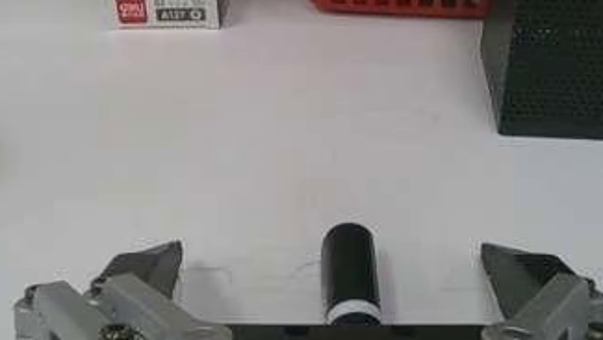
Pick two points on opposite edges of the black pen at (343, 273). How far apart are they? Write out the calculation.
True size ≈ 1.5 cm
Endpoints: (321, 273), (375, 273)
Size in the image = 375 - 321 = 54 px
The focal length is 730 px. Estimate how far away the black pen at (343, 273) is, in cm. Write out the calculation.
Depth = focal length × true size / size in the image = 730 × 1.5 / 54 = 20.3 cm
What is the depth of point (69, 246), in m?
0.233
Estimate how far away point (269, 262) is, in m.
0.226
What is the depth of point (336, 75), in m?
0.324
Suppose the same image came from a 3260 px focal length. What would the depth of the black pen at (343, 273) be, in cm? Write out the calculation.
Depth = focal length × true size / size in the image = 3260 × 1.5 / 54 = 90.6 cm
